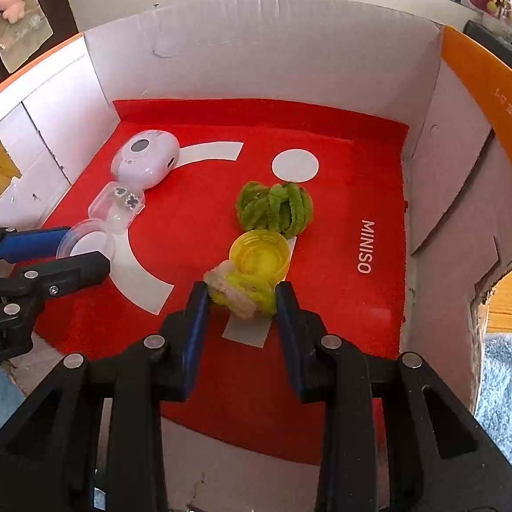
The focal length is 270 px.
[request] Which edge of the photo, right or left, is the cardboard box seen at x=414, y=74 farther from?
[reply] Left
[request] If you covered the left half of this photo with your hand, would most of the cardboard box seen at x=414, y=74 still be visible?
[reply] Yes
